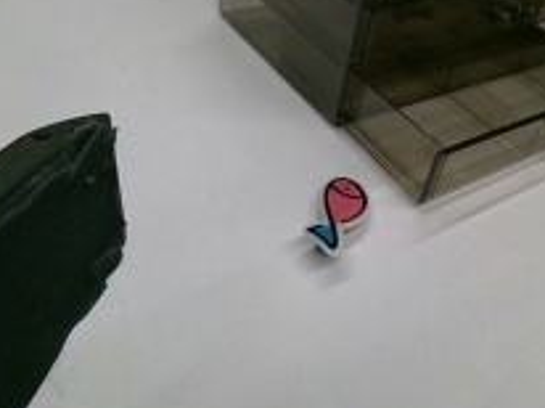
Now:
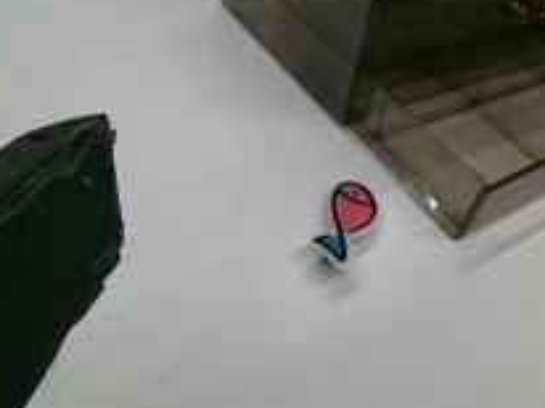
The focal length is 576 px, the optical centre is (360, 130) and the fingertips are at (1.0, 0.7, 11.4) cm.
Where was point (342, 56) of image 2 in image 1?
[334, 60]
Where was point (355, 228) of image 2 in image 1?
[346, 219]
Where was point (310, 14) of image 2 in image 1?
[304, 22]
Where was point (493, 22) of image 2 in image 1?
[478, 27]
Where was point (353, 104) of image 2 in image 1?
[345, 106]
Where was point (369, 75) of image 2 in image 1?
[359, 76]
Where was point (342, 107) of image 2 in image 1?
[334, 109]
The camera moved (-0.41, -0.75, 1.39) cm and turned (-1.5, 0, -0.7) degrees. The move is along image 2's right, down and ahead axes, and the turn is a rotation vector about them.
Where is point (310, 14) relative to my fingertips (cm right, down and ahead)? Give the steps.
In image 1: (304, 22)
Lens distortion: small
With the camera's turn undone = (304, 22) rotated by (1.5, 0, 0.7) degrees = (305, 6)
Shift in y = 6 - 14 = -8 px, too small to triangulate
Depth ≈ 28.4 cm
Right of the camera = (x - centre x) * depth / focal length = (310 - 360) * 28.4 / 576 = -2.5 cm
Down from the camera = (y - centre y) * depth / focal length = (14 - 130) * 28.4 / 576 = -5.7 cm
From the fingertips = (right, down, depth) - fingertips = (-2.5, -5.7, 28.4) - (1.0, 0.7, 11.4) = (-3.5, -6.4, 17.0) cm
Between the fingers? no
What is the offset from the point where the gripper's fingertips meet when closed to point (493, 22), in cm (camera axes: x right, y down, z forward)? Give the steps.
In image 1: (478, 27)
Lens distortion: small
With the camera's turn undone = (478, 27) rotated by (1.5, 0, 0.7) degrees = (480, 13)
Shift in x = 480 - 493 = -13 px
Pixels from centre = 480 - 360 = 120 px
Depth = (focal length * move right - pixels from centre * move ahead) / shift = (576 * (-0.41) - 120 * 1.39) / (-13) = (-236.16 - 166.8) / (-13) = -402.96 / (-13) = 31.0 cm
Right of the camera = (x - centre x) * depth / focal length = (493 - 360) * 31.0 / 576 = 7.2 cm
Down from the camera = (y - centre y) * depth / focal length = (22 - 130) * 31.0 / 576 = -5.8 cm
From the fingertips = (right, down, depth) - fingertips = (7.2, -5.8, 31.0) - (1.0, 0.7, 11.4) = (6.2, -6.5, 19.6) cm
Between the fingers? no
